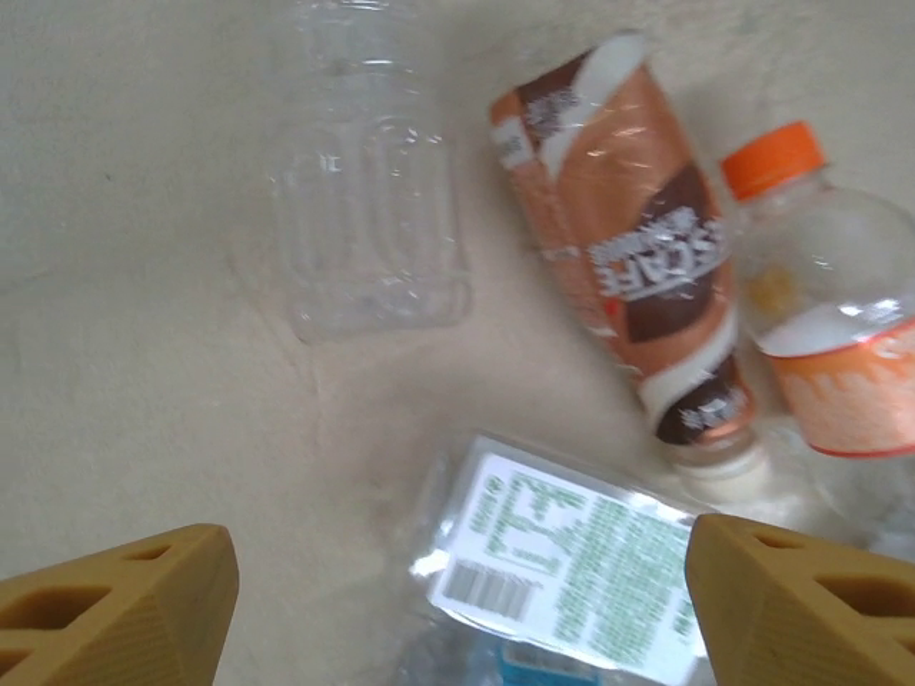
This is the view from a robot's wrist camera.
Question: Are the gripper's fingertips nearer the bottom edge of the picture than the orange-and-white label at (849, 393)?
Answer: Yes

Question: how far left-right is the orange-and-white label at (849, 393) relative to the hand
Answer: Right by 132 millimeters

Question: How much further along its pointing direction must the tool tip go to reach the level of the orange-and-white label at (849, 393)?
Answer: About 90 millimeters

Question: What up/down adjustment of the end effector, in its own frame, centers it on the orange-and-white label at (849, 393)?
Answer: Down by 26 millimeters

